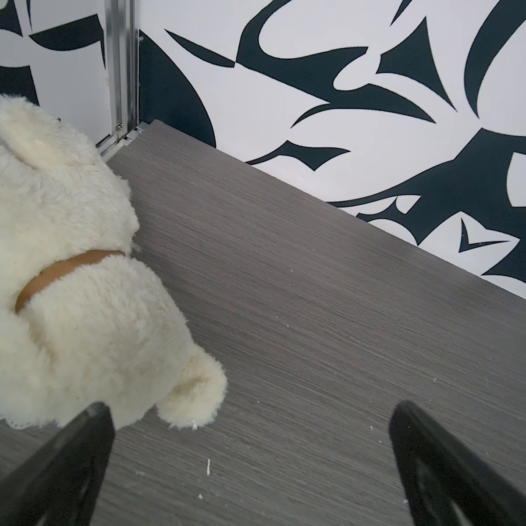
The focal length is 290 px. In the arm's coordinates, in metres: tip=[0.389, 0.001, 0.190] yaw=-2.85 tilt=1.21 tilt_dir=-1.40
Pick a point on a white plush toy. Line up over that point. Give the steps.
White plush toy: pixel (94, 338)
Where the gripper would land: (175, 483)
Error right in the image ≈ -0.068 m
Error up in the image ≈ 0.053 m
Image right, in the arm's axes = (cos(yaw), sin(yaw)) = (cos(-2.85), sin(-2.85)) = (-0.958, -0.287)
Image up, in the arm's axes = (-sin(yaw), cos(yaw)) = (0.287, -0.958)
Move = error right × image right + error up × image up = -0.068 × (-0.958, -0.287) + 0.053 × (0.287, -0.958) = (0.080, -0.031) m
New position = tip + move = (0.389, 0.001) + (0.080, -0.031) = (0.469, -0.030) m
Length of the move = √(0.080² + (-0.031)²) = 0.086 m
Lined up already (within 0.02 m)? 0.086 ≥ 0.02, so no
